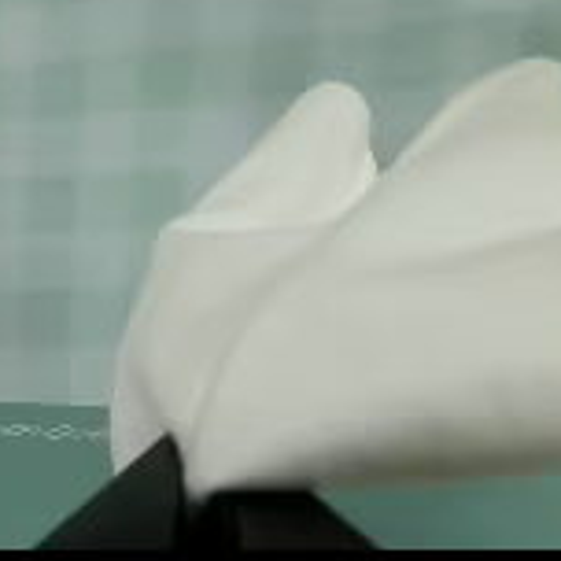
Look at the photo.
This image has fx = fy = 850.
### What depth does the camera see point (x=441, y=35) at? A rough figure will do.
20 in

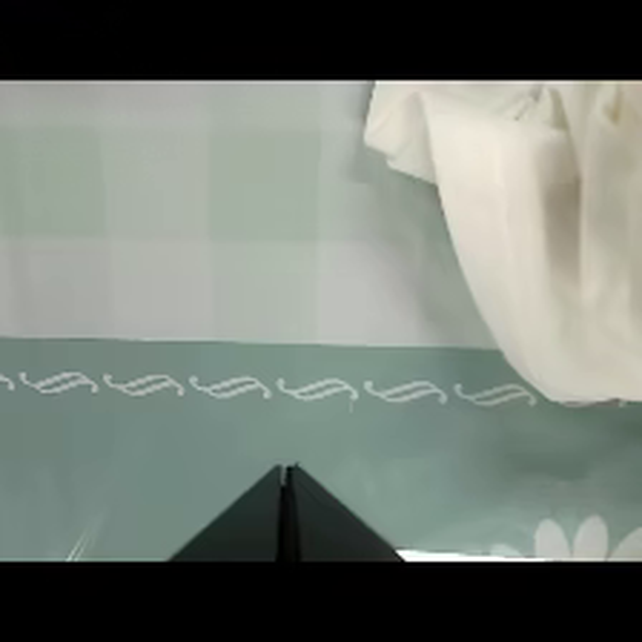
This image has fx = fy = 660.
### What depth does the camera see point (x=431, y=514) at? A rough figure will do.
12 in

